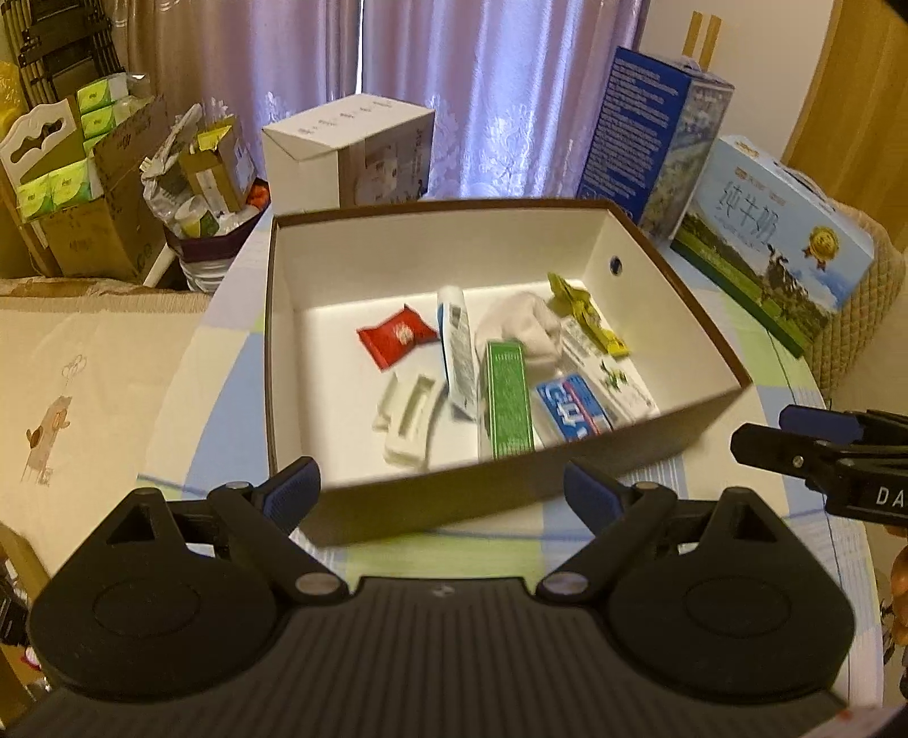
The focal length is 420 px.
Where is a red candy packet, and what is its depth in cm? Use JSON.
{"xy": [389, 342], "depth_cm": 38.0}
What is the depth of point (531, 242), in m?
0.422
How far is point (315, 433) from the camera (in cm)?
33.6
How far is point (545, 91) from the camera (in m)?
1.114
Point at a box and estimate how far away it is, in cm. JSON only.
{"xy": [357, 150], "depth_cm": 40.5}
